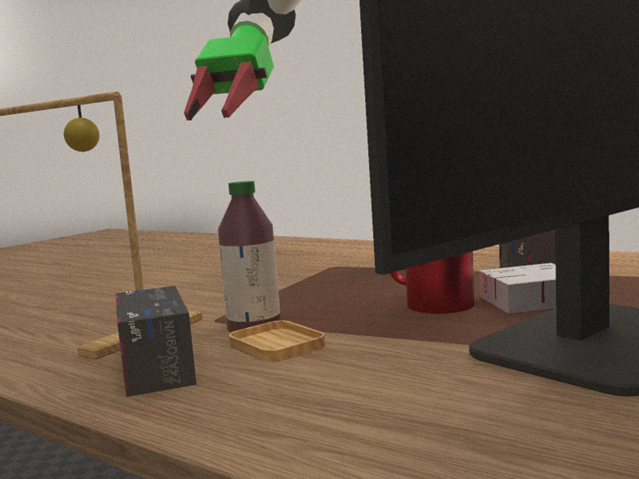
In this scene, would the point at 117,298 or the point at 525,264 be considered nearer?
the point at 117,298

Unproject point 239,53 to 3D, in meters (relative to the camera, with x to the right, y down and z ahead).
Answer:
(-0.112, -0.261, 0.923)

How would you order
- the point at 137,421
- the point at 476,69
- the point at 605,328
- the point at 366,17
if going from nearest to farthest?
the point at 366,17
the point at 476,69
the point at 137,421
the point at 605,328

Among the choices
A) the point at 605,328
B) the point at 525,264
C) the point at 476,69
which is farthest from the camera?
the point at 525,264

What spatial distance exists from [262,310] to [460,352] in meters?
0.231

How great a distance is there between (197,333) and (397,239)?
404mm

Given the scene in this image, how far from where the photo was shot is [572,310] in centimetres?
62.3

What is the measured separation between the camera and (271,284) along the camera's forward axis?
75.7 centimetres

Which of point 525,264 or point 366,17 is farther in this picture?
point 525,264

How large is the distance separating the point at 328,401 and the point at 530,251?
1.746 feet

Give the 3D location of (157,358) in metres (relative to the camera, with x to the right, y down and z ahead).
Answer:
(-0.145, 0.106, 0.592)

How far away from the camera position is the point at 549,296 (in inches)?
30.04

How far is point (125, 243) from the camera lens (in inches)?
61.20

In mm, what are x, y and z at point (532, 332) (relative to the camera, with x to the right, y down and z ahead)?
(212, 92, 656)

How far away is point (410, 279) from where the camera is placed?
0.798 m

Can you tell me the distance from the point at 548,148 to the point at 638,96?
165 mm

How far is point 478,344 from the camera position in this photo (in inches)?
24.85

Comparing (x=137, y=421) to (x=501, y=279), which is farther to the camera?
(x=501, y=279)

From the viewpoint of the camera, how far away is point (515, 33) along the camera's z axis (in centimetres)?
50.3

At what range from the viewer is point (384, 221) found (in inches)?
16.85

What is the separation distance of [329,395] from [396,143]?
238mm

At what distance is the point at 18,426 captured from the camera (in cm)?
60.6

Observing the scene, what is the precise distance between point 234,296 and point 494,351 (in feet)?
0.975
